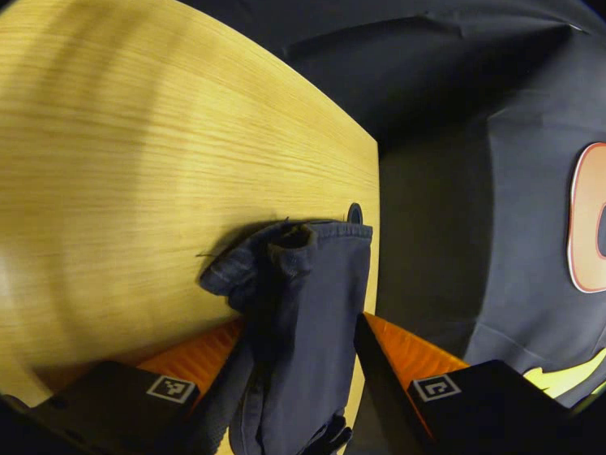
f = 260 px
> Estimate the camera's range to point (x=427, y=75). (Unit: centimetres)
31.4 centimetres
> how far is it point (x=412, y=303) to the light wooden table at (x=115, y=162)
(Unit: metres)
0.430 metres
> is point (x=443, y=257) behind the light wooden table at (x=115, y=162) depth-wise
yes
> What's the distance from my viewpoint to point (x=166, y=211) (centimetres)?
10.9 centimetres
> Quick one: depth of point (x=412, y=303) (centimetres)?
38.3 centimetres
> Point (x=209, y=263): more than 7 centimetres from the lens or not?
yes
